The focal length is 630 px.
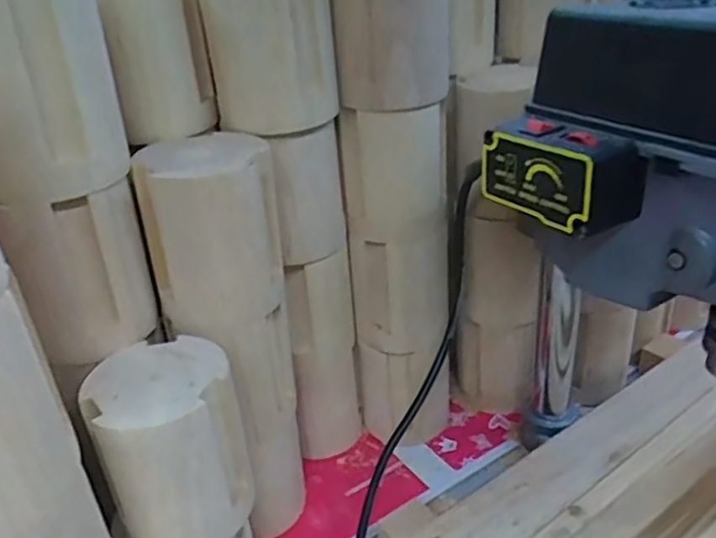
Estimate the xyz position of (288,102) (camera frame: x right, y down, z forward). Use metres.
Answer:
(-0.042, -0.100, 0.381)

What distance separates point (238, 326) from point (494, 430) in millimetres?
285

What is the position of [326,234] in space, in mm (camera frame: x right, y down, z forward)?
(-22, -25, 448)

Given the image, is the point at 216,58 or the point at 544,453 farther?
the point at 544,453

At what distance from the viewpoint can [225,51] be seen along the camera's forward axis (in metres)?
0.378

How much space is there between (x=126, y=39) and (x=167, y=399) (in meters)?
0.204

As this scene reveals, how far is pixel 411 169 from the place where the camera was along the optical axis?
436mm

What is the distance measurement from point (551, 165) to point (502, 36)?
0.629ft

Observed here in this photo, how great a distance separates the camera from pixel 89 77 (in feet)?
1.030

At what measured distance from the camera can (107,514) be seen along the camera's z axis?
350 mm

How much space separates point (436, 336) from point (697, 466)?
21.7 cm

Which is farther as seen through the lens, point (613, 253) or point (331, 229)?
point (331, 229)

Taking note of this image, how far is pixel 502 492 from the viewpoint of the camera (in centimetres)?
46.4

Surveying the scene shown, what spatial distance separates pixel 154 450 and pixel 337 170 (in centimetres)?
22.1

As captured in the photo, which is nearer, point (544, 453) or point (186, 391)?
point (186, 391)

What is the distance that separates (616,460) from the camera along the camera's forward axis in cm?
48.3

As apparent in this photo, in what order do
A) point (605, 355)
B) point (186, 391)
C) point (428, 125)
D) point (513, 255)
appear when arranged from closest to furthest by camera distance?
1. point (186, 391)
2. point (428, 125)
3. point (513, 255)
4. point (605, 355)

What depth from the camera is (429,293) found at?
477 mm

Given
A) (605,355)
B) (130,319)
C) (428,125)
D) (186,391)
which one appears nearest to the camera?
(186,391)

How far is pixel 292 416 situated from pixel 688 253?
278mm

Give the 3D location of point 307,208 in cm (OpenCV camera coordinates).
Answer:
(-3.4, -4.1, 42.7)

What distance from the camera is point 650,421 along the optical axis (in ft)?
1.697

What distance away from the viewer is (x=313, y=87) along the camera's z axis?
0.389m
